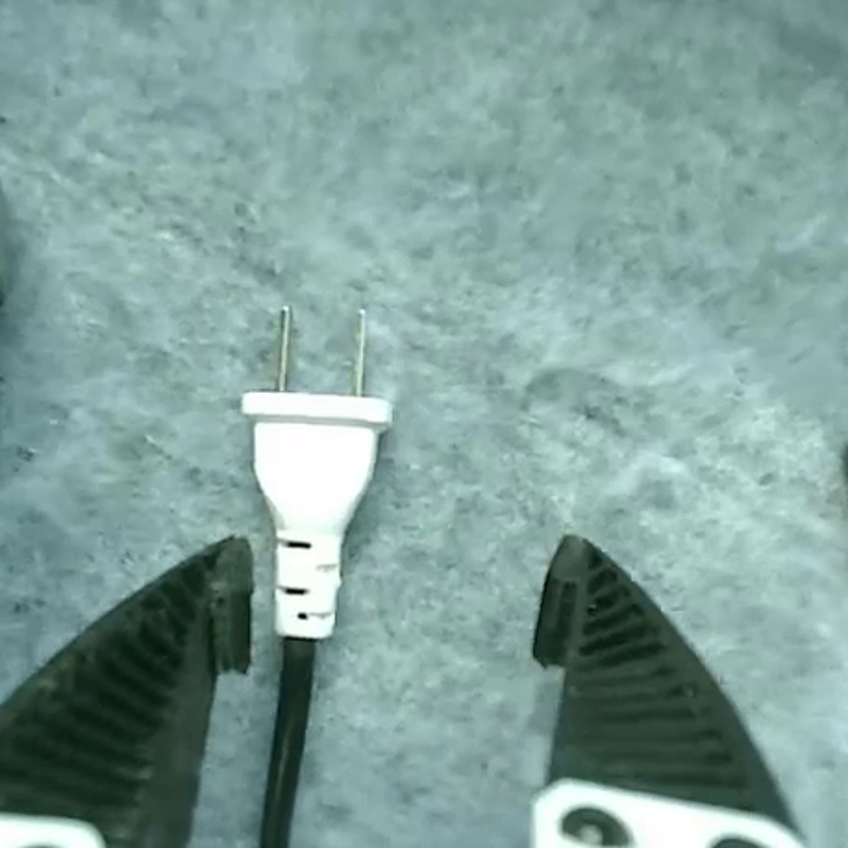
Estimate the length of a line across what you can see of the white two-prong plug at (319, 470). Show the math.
Physical span ~ 1.9 cm
Edge pixels: (257, 480), (374, 462)
Span in pixels = sqrt((374 - 257)**2 + (480 - 462)**2) = 118 px
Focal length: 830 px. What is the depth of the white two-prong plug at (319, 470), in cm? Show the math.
Depth = focal length * physical span / span in pixels = 830 * 1.9 / 118 = 13.4 cm
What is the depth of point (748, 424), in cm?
14.0
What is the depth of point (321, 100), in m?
0.150
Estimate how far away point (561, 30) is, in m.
0.148
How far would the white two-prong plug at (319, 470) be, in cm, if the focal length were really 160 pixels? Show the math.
Depth = focal length * physical span / span in pixels = 160 * 1.9 / 118 = 2.6 cm
